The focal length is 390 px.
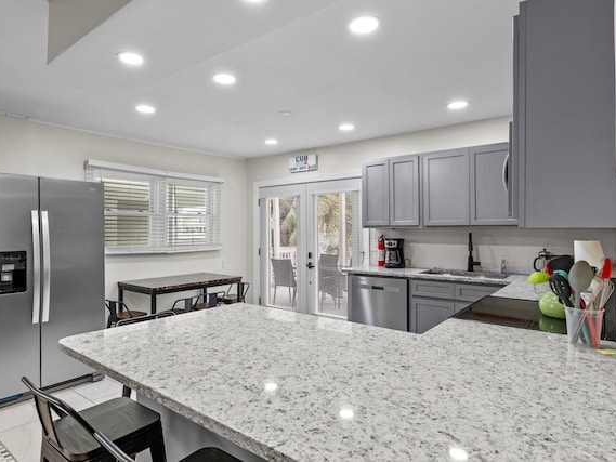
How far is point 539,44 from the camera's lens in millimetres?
1271

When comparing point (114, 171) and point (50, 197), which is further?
point (114, 171)

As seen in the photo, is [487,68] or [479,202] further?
[479,202]

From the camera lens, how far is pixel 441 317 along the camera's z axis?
12.4ft

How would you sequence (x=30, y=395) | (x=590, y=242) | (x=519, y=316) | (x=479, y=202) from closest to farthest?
1. (x=519, y=316)
2. (x=590, y=242)
3. (x=30, y=395)
4. (x=479, y=202)

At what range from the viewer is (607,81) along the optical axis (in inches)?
45.8

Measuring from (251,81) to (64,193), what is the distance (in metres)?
1.86

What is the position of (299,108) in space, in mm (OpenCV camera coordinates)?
(-84, -1162, 3698)

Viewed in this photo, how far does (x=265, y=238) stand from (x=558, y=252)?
3783mm

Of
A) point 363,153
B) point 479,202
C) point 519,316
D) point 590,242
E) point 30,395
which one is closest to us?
point 519,316

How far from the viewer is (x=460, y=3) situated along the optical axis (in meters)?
2.02

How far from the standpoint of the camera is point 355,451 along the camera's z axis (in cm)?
75

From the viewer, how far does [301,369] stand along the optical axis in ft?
3.88

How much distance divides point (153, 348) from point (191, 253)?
13.6ft

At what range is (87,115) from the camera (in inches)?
149

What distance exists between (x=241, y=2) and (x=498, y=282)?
314 cm

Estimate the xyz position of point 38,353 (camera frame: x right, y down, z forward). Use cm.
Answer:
(-219, 99, 312)

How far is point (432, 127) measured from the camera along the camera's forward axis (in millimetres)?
4418

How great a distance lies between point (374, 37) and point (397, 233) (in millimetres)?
2812

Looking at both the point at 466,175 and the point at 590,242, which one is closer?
the point at 590,242

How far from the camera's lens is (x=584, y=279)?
4.44 feet

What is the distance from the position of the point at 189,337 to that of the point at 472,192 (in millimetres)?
3302

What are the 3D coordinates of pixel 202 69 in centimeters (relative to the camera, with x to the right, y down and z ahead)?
(-76, -117, 280)
